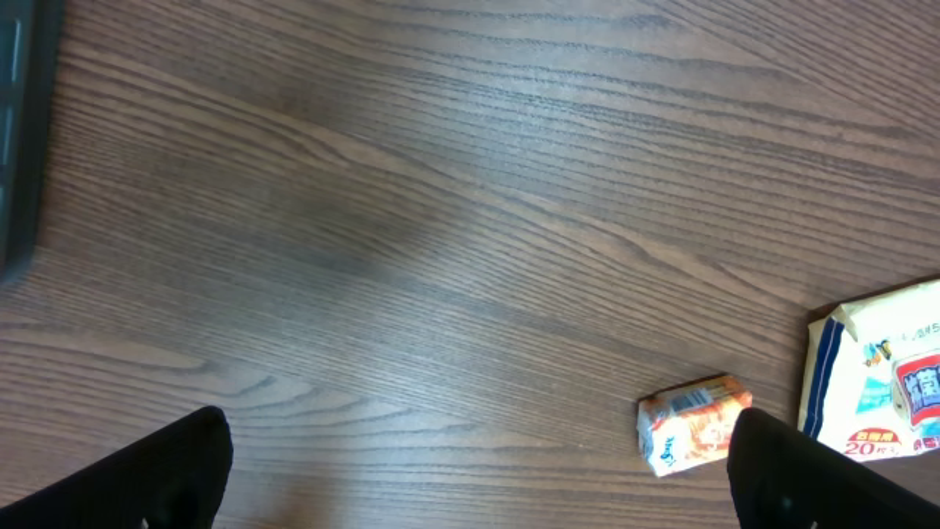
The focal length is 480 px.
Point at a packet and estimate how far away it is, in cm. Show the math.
Pixel: (686, 418)
Opposite edges: (686, 387), (707, 462)
Apparent size = sqrt((707 - 686)**2 + (462 - 387)**2) = 78 px
Actual size ~ 5.4 cm
Depth = focal length * actual size / apparent size = 480 * 5.4 / 78 = 33.2 cm
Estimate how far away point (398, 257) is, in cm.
29.4
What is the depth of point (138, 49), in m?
0.243
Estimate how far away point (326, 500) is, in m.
0.346
